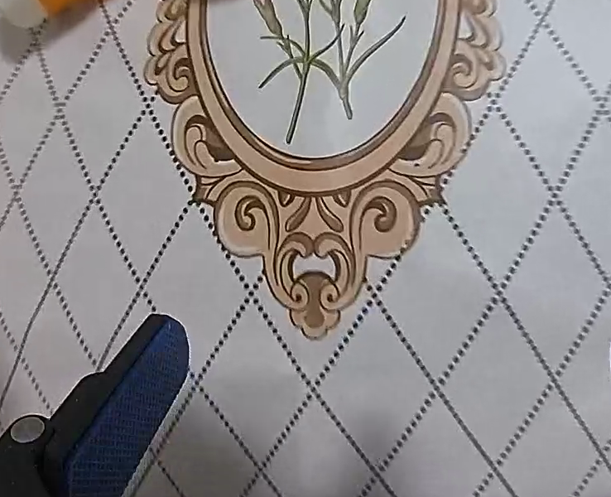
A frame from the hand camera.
The z-distance from the camera to pixel (78, 376) is 30 cm.
The distance between the lens and pixel (146, 118) is 29 cm.
Pixel (595, 243) sits 26 cm from the camera.
